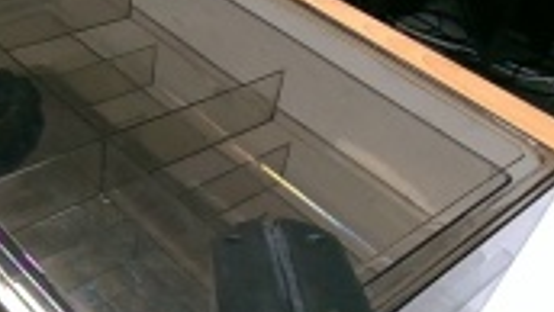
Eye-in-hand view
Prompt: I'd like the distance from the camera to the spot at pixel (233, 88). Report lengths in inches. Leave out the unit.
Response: 9.5

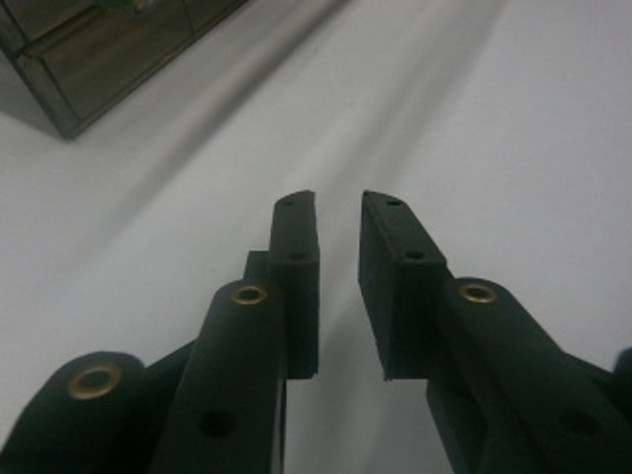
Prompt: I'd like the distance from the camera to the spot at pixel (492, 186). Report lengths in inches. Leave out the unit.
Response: 5.8

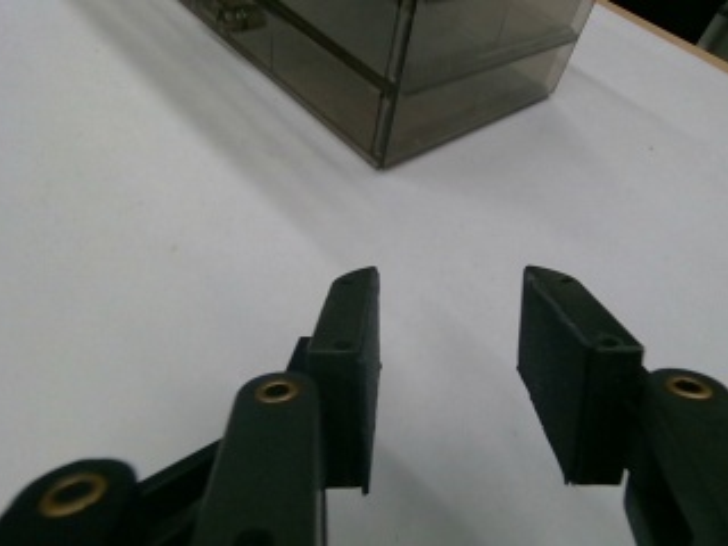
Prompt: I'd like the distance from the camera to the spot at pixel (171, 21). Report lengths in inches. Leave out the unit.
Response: 10.2

